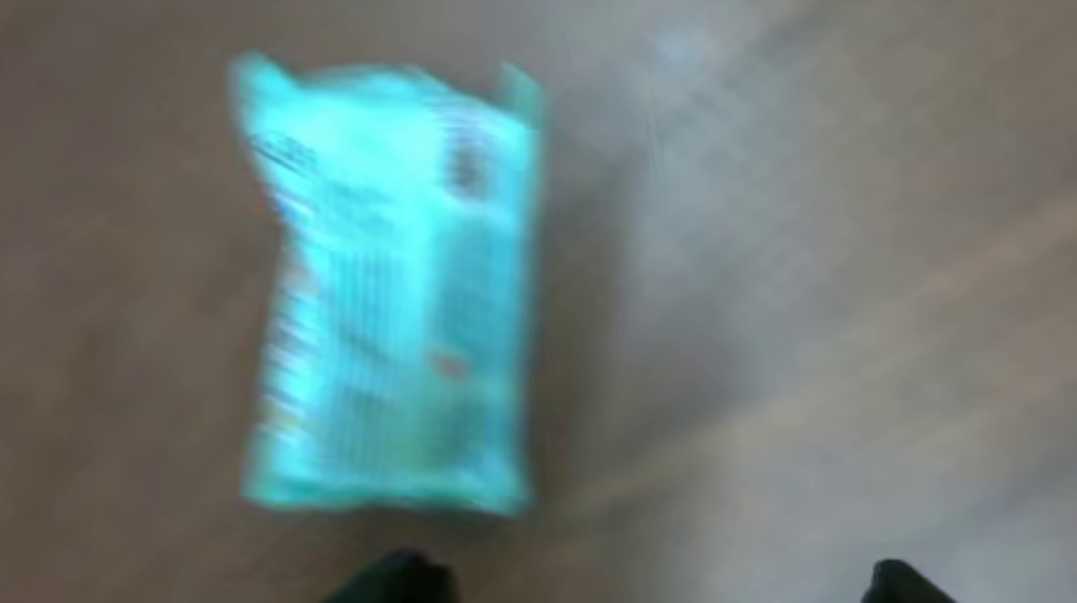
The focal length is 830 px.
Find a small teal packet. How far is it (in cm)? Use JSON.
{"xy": [395, 161], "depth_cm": 24.4}
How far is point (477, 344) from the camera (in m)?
0.252
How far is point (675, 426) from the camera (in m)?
0.261
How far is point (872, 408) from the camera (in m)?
0.264
